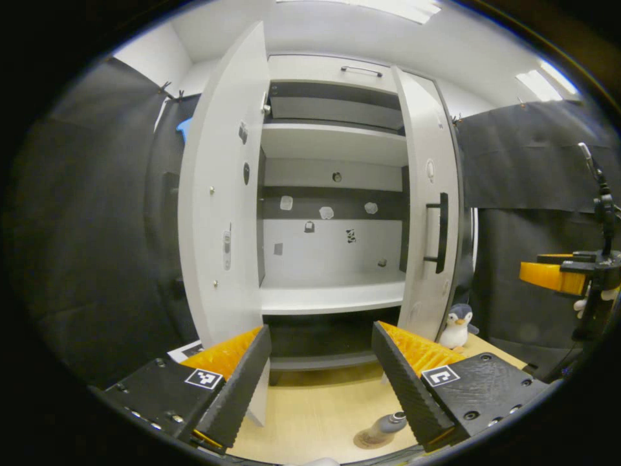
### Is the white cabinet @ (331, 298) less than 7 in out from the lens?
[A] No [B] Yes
[A] No

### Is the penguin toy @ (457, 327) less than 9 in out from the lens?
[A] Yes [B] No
[B] No

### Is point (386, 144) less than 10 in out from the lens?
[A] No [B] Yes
[A] No

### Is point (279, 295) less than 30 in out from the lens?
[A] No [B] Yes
[B] Yes

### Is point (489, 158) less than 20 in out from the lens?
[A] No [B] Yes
[A] No

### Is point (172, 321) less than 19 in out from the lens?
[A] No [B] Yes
[A] No

